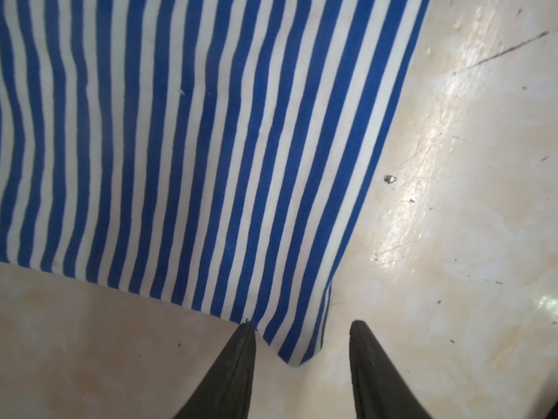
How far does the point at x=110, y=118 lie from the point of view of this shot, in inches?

Approximately 4.1 inches.

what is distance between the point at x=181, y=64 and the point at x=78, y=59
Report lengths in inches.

I get 1.6 inches.

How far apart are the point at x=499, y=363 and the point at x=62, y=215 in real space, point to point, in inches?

About 8.5 inches, straight-line.

